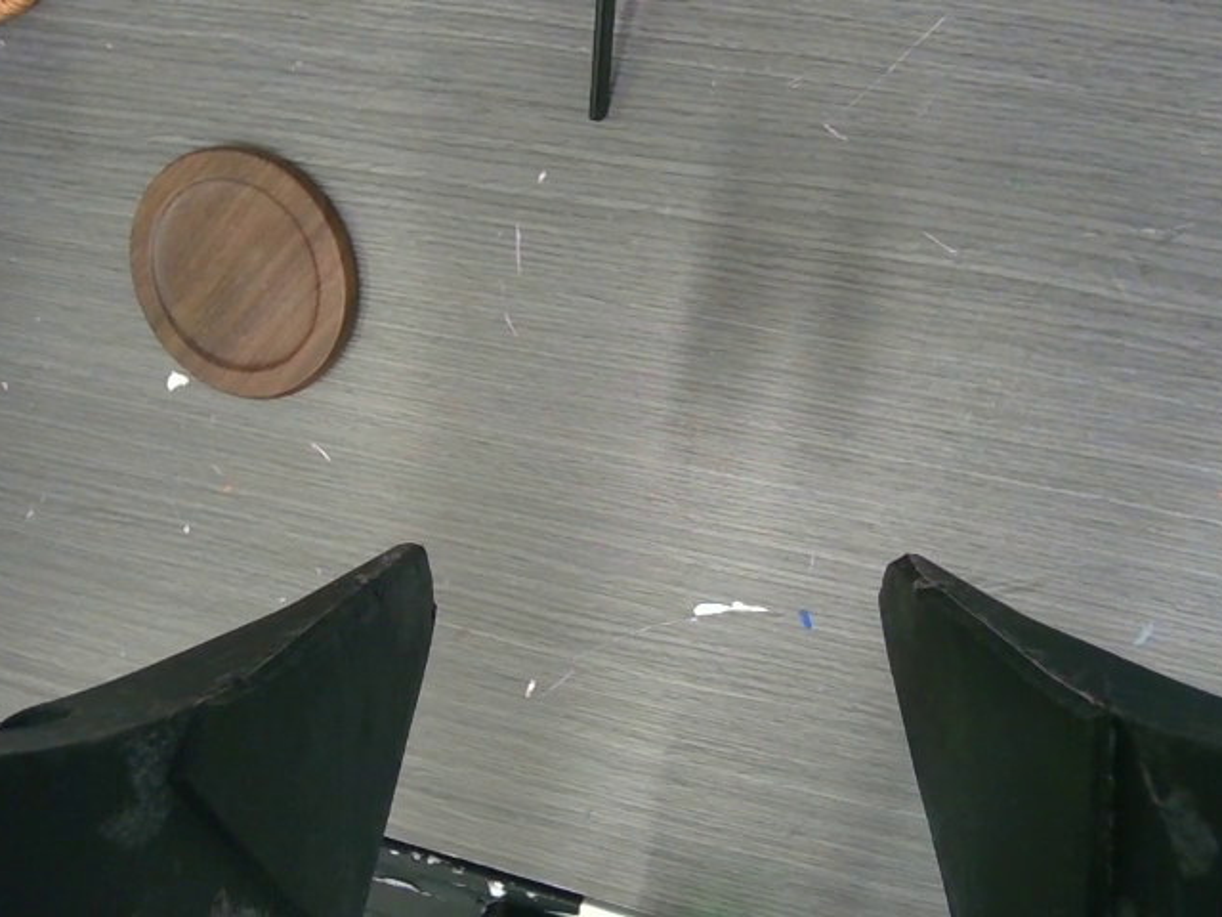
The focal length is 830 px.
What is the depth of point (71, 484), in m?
0.35
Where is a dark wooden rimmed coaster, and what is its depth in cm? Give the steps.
Position in the image: (239, 243)
Edges: (153, 181), (331, 359)
Apparent size = sqrt((331 - 153)^2 + (359 - 181)^2) = 252 px
True size: about 8.9 cm
Depth = focal length * true size / apparent size = 830 * 8.9 / 252 = 29.3 cm
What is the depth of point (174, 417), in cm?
32.9
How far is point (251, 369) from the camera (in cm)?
31.0
